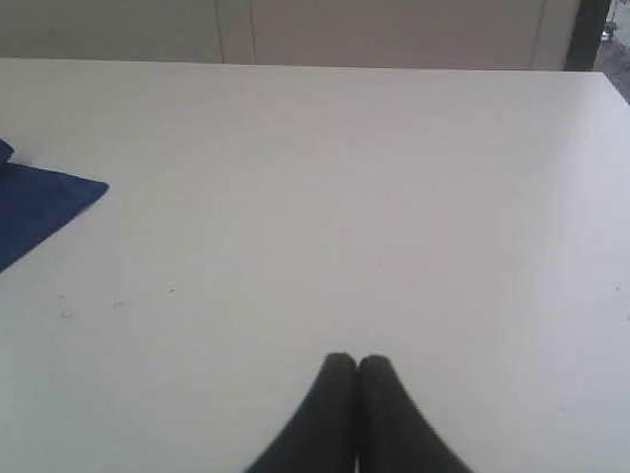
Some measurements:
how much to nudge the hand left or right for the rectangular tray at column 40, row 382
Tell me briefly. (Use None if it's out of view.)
None
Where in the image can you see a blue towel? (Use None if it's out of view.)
column 33, row 205
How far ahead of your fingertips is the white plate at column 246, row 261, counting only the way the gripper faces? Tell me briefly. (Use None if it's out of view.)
None
